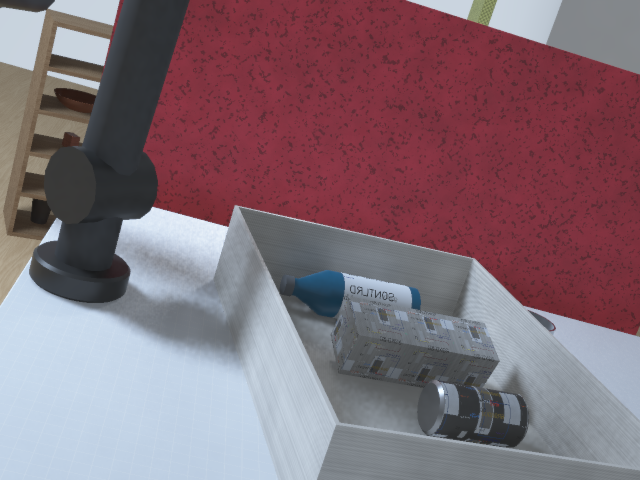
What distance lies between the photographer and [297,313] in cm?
136.6

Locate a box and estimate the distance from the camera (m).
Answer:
(411, 345), 1.199 m

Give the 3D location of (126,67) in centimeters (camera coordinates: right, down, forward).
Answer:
(-23.0, -20.5, 111.4)

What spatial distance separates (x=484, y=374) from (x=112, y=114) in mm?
588

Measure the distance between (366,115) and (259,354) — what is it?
0.725 m

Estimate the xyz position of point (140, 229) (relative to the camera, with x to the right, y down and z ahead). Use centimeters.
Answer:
(-28.9, -1.7, 151.0)

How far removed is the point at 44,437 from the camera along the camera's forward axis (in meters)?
0.884

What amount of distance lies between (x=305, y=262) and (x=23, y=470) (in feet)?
2.173

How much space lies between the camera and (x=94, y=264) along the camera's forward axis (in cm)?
119.9

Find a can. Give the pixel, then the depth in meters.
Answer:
(472, 414), 1.102 meters

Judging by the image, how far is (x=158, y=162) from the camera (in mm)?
1699

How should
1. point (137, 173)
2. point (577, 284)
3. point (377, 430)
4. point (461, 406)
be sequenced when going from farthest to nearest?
point (577, 284), point (137, 173), point (461, 406), point (377, 430)

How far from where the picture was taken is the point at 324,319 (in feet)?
4.513

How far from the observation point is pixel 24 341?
104.7 cm

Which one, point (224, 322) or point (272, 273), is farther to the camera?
point (272, 273)

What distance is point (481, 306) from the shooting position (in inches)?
56.36

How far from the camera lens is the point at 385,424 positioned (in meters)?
1.117

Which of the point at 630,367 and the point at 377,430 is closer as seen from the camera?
the point at 377,430

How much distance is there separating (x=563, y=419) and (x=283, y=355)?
39.9cm
